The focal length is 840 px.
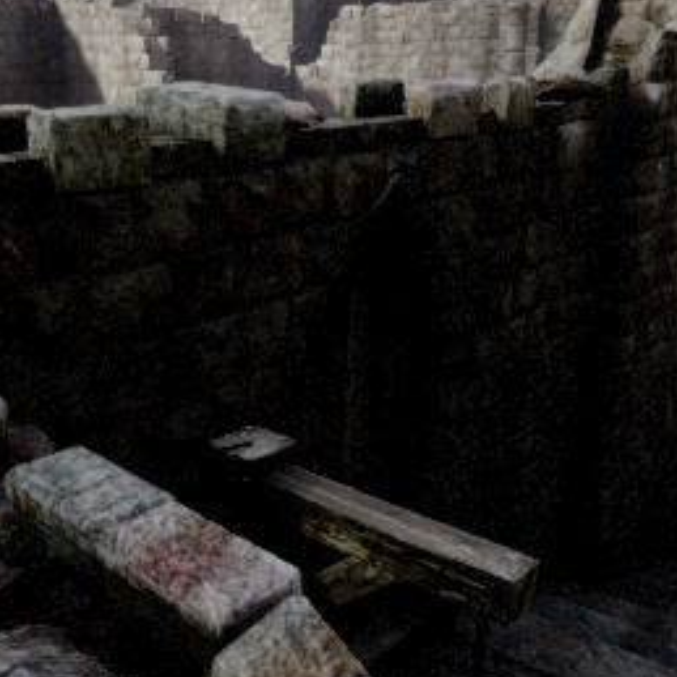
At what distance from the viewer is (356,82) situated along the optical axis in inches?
239

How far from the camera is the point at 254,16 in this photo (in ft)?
107

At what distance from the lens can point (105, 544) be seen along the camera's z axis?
2227 mm

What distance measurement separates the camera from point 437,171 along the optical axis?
6.17 metres

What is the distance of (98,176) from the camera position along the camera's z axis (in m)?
3.92

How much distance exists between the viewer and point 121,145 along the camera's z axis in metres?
3.99

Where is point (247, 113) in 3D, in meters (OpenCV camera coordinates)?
(-0.49, -1.17, 4.50)

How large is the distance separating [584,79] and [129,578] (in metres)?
7.02

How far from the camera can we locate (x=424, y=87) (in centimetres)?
587

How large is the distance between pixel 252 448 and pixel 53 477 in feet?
4.05

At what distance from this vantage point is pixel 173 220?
14.5ft

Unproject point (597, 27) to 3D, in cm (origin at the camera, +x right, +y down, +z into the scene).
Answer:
(277, -330, 929)

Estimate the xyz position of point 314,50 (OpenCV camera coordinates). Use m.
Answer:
(-0.91, -10.60, 32.05)

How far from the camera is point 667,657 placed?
7.77m
